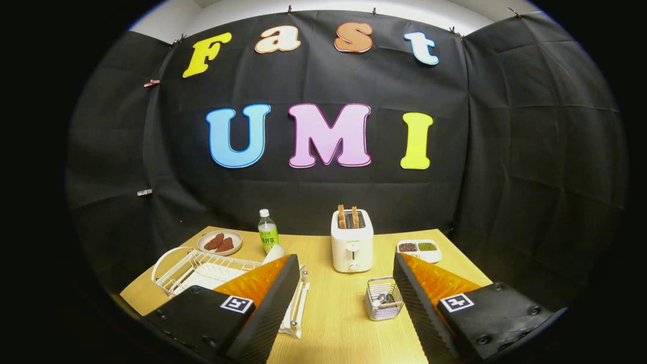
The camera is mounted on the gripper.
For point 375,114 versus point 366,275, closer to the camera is point 366,275.
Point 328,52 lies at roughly 744 millimetres from the camera.
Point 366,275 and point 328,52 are 1079 millimetres apart.
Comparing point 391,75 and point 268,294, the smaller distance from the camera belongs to point 268,294.
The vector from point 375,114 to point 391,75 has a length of 264 millimetres.
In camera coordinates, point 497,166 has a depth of 687 millimetres.
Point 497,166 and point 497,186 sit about 116 millimetres from each other.
